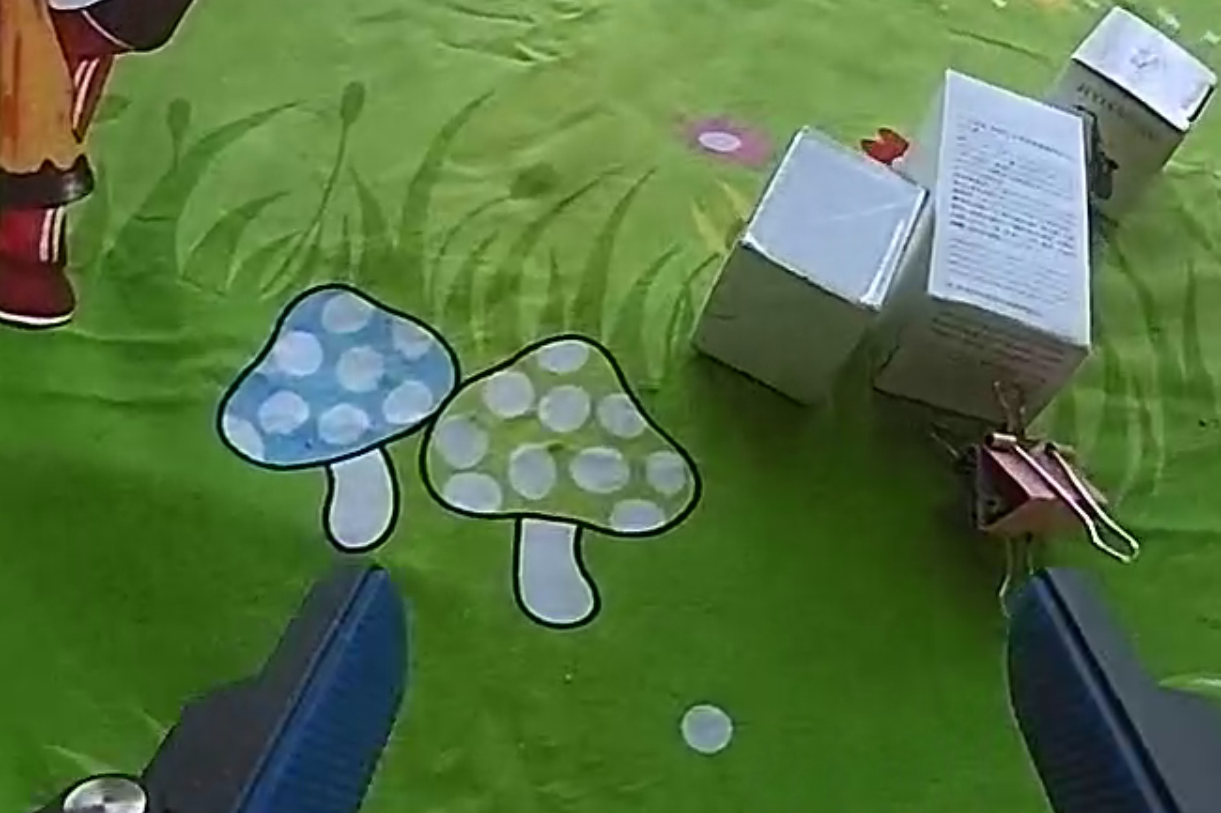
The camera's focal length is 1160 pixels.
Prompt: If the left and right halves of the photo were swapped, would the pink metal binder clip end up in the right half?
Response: No.

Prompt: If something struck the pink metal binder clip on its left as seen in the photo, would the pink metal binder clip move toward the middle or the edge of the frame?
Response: The edge.

